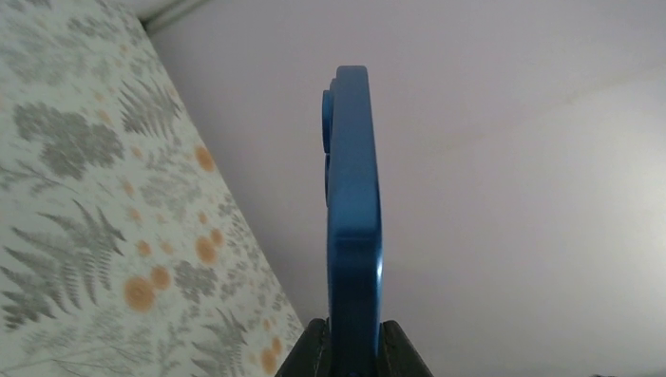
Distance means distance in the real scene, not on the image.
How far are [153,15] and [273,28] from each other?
208 mm

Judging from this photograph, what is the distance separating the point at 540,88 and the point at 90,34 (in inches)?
26.52

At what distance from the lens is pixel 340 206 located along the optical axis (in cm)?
6.6

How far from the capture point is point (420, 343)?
0.812 meters

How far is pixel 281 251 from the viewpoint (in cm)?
77.9

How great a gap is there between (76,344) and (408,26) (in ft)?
2.023

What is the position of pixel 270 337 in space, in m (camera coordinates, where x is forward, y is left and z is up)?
(0.657, 0.100, -0.238)

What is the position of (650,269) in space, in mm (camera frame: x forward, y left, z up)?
(697, -560, -143)

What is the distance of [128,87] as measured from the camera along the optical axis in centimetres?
58.9

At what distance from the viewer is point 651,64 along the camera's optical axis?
2.046ft

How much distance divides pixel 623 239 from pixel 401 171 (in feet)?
1.331

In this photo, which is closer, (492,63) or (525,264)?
(492,63)

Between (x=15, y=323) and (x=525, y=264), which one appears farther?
(x=525, y=264)

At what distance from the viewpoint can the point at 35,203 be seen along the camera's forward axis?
39.2 centimetres

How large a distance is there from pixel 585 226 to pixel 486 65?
1.089 ft

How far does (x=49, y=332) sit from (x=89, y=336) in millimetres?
38

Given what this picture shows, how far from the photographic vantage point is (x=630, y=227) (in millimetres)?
687

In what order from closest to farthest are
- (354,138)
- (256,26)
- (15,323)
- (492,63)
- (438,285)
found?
(354,138), (15,323), (492,63), (256,26), (438,285)

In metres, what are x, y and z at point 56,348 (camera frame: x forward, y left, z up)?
(0.354, 0.235, -0.137)

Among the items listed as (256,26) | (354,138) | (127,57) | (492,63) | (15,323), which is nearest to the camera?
(354,138)

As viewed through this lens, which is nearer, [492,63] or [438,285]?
[492,63]

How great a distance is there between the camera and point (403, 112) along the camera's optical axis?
27.86 inches

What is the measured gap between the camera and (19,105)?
0.419 meters
